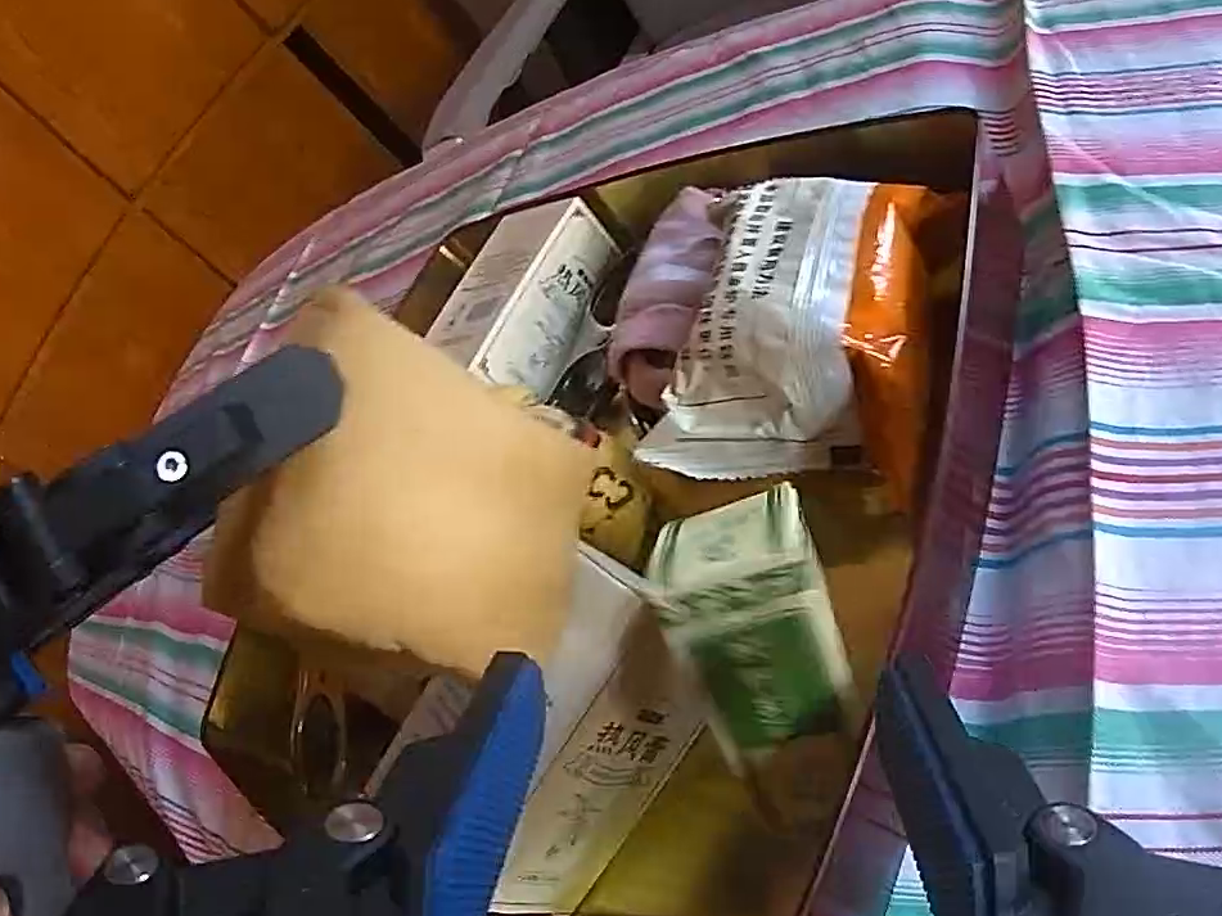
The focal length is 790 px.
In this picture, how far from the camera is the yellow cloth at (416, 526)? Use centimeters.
14.7 centimeters.
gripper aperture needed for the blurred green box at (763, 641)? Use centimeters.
3.6 centimeters.
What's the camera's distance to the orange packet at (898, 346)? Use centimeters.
19.5 centimeters.
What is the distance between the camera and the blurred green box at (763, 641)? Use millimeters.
164 millimeters.
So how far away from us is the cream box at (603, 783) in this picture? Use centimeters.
19.1 centimeters.
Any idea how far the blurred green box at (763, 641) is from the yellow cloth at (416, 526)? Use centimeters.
7.5 centimeters.
